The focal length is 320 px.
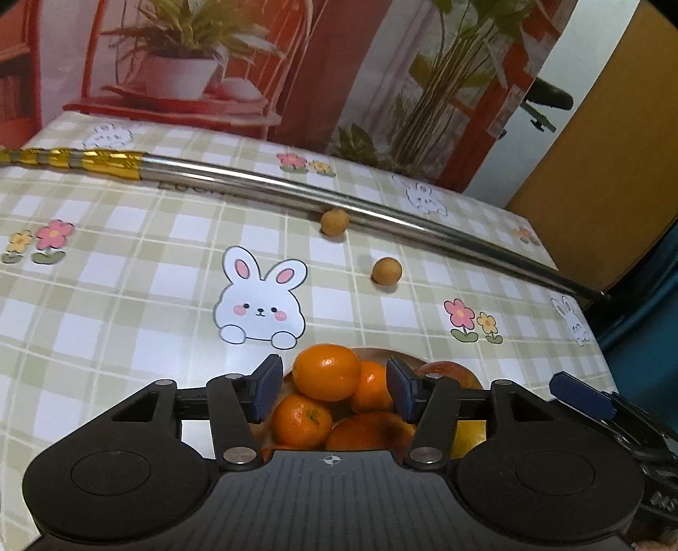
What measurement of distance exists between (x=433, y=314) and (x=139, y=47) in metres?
0.61

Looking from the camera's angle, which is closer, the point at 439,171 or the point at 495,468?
the point at 495,468

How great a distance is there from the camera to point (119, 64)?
353mm

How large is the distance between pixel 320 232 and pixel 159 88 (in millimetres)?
438

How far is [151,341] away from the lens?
18.3 centimetres

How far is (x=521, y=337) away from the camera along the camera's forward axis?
318mm

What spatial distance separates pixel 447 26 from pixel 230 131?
1.517 feet

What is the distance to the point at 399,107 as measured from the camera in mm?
546

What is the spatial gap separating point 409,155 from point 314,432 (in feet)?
2.08

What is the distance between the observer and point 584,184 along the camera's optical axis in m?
0.45

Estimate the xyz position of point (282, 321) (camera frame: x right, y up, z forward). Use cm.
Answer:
(-3.6, -2.6, 23.0)

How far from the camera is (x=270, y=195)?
0.29 metres

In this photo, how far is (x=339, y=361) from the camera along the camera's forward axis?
0.545 feet

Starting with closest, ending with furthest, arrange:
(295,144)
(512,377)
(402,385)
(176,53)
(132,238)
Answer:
1. (402,385)
2. (132,238)
3. (512,377)
4. (176,53)
5. (295,144)

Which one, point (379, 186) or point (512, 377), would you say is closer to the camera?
point (512, 377)

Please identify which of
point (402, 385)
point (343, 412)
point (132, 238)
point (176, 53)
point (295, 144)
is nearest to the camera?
point (402, 385)

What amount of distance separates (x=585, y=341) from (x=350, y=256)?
405mm

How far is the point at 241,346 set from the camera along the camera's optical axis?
206 millimetres

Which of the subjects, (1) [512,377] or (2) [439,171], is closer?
(1) [512,377]

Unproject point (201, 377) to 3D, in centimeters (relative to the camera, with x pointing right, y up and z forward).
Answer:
(-8.2, -5.8, 18.3)

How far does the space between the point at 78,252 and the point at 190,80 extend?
0.41 metres

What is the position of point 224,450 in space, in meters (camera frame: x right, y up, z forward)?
(-0.024, -0.037, 0.061)

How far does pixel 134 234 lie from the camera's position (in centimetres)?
22.8
